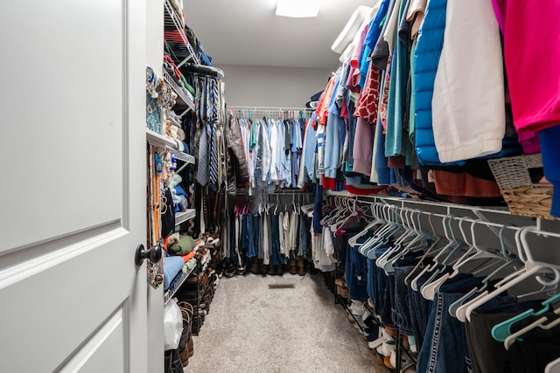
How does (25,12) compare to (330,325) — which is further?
(330,325)

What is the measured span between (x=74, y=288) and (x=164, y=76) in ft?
3.55

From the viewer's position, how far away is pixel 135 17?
685 millimetres

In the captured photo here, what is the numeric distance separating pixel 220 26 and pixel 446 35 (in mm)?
2558

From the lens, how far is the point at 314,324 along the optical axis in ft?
6.67

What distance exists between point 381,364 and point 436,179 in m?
1.36

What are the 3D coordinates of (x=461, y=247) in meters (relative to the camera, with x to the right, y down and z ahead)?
(0.79, 0.27, 1.10)

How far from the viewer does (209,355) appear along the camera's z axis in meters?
1.68

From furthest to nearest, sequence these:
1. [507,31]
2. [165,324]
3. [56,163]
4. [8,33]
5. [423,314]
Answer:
[165,324], [423,314], [507,31], [56,163], [8,33]

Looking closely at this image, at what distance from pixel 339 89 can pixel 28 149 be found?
145 cm

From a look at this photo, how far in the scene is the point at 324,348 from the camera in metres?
1.75

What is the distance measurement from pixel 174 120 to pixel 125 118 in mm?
902

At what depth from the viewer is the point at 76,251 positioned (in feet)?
1.51

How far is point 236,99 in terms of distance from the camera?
11.4ft

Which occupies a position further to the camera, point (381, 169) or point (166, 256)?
point (166, 256)

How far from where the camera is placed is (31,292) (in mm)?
361

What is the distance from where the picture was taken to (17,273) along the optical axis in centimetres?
34

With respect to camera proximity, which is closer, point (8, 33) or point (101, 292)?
point (8, 33)

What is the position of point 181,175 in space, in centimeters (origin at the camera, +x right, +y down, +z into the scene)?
(-74, -9, 189)

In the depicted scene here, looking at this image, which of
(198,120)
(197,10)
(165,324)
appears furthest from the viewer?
(197,10)

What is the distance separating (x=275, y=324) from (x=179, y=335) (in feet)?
2.90

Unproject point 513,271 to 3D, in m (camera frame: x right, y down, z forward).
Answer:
(1.03, 0.37, 1.11)

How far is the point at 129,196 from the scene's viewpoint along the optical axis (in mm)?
657
